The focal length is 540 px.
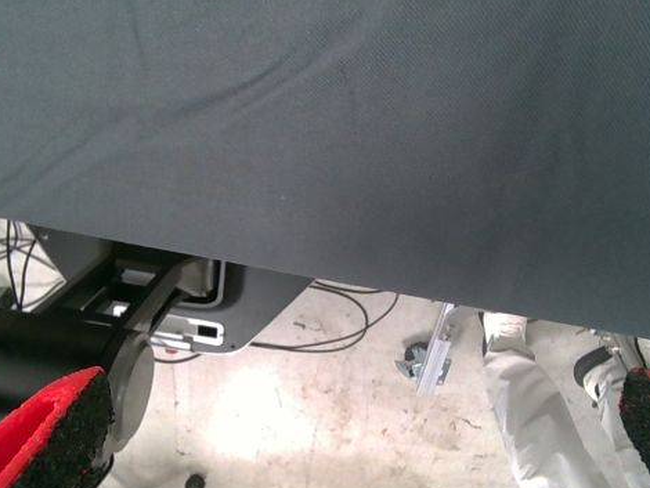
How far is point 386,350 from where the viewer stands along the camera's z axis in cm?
143.1

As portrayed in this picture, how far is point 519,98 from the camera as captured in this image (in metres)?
0.195

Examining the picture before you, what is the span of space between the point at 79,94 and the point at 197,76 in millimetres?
48

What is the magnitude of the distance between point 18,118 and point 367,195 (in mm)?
143

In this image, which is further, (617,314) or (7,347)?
(7,347)

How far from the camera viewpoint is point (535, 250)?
22.9 centimetres

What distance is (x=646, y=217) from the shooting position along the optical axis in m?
0.217

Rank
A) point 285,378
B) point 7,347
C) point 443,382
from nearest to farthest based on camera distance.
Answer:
point 7,347 → point 443,382 → point 285,378

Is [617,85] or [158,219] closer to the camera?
[617,85]

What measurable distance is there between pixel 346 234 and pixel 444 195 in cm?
4.4

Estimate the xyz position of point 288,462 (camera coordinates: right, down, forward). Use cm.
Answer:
(-12.0, 71.5, 171.6)

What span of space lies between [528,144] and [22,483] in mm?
193

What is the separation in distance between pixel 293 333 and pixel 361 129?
1245 mm

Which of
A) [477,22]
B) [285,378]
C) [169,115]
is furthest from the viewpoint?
[285,378]

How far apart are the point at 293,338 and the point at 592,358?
2.568 feet

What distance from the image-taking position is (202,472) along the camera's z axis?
5.851ft

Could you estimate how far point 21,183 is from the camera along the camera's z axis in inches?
8.92

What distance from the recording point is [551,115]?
0.648ft

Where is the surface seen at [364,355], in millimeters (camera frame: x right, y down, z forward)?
(107, 305, 1445)

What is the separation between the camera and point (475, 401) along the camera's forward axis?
1.508m

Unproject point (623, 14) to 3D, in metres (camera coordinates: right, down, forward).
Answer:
(0.099, -0.076, 0.178)

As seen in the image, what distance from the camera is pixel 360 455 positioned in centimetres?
167.3
